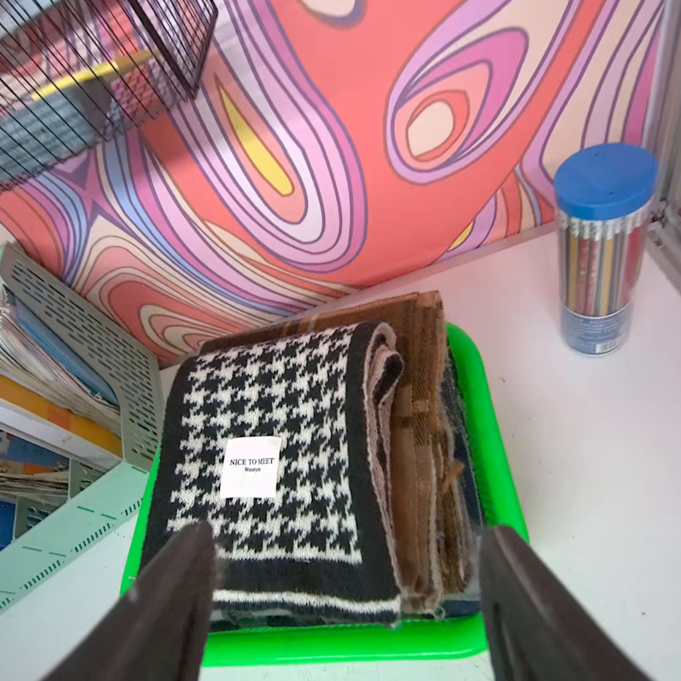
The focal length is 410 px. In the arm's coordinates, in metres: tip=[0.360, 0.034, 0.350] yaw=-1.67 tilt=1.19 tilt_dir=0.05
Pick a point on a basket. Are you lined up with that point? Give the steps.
Basket: pixel (346, 643)
Spot straight below the gripper: (502, 647)
Offset right in the image ~ -0.102 m
Offset up in the image ~ -0.002 m
Image right, in the arm's axes = (cos(yaw), sin(yaw)) = (cos(-1.67), sin(-1.67)) = (-0.099, -0.995)
Image up, in the arm's axes = (-sin(yaw), cos(yaw)) = (0.995, -0.099)
Move = offset right * image right + offset up * image up = -0.102 * (-0.099, -0.995) + (-0.002) * (0.995, -0.099) = (0.008, 0.102) m
Goal = tip + move = (0.360, 0.034) + (0.008, 0.102) = (0.368, 0.136) m
Length of the move = sqrt(0.008**2 + 0.102**2) = 0.102 m
Lined up (within 0.02 m)? 0.102 >= 0.02, so no
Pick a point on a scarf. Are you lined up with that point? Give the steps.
Scarf: pixel (272, 446)
Spot straight below the gripper: (502, 647)
Offset right in the image ~ -0.128 m
Offset up in the image ~ 0.106 m
Image right, in the arm's axes = (cos(yaw), sin(yaw)) = (cos(-1.67), sin(-1.67)) = (-0.099, -0.995)
Image up, in the arm's axes = (-sin(yaw), cos(yaw)) = (0.995, -0.099)
Move = offset right * image right + offset up * image up = -0.128 * (-0.099, -0.995) + 0.106 * (0.995, -0.099) = (0.118, 0.117) m
Goal = tip + move = (0.360, 0.034) + (0.118, 0.117) = (0.478, 0.151) m
Length of the move = sqrt(0.118**2 + 0.117**2) = 0.166 m
Lined up (within 0.02 m)? 0.166 >= 0.02, so no
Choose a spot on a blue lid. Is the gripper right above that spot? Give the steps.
Blue lid: pixel (607, 183)
Spot straight below the gripper: (502, 647)
Offset right in the image ~ 0.150 m
Offset up in the image ~ 0.248 m
Image right, in the arm's axes = (cos(yaw), sin(yaw)) = (cos(-1.67), sin(-1.67)) = (-0.099, -0.995)
Image up, in the arm's axes = (-sin(yaw), cos(yaw)) = (0.995, -0.099)
Move = offset right * image right + offset up * image up = 0.150 * (-0.099, -0.995) + 0.248 * (0.995, -0.099) = (0.232, -0.174) m
Goal = tip + move = (0.360, 0.034) + (0.232, -0.174) = (0.592, -0.140) m
Length of the move = sqrt(0.232**2 + (-0.174)**2) = 0.290 m
Lined up (within 0.02 m)? 0.290 >= 0.02, so no
